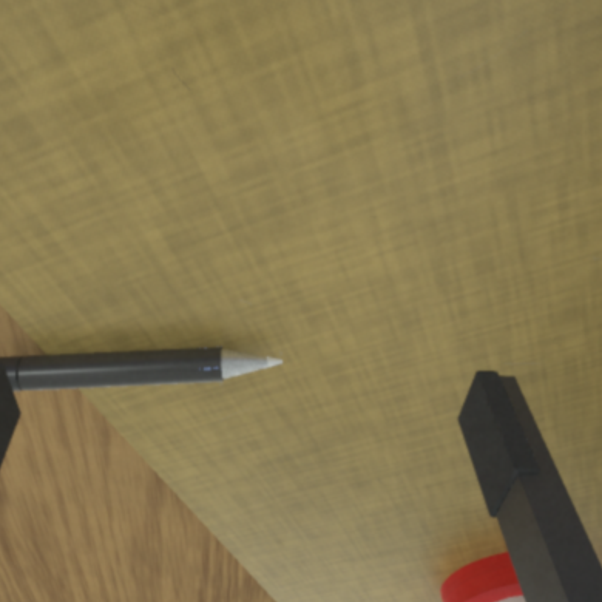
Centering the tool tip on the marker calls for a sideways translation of 4 centimetres left.
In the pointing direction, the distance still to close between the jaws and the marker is 6 centimetres.
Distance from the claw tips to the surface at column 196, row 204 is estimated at 7 centimetres.
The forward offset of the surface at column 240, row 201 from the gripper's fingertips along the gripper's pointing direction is 7 centimetres.
